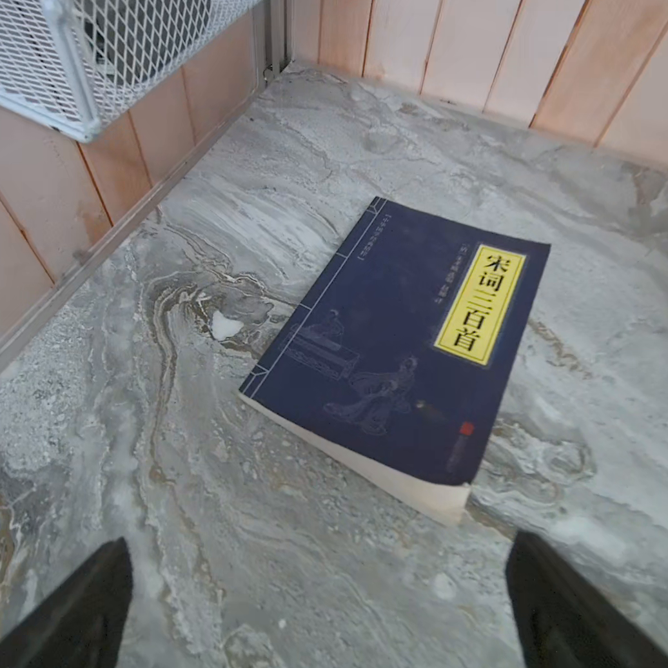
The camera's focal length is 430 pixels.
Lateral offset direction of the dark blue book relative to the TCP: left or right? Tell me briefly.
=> Hmm, right.
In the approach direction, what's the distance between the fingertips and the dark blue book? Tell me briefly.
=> Close to 15.2cm.
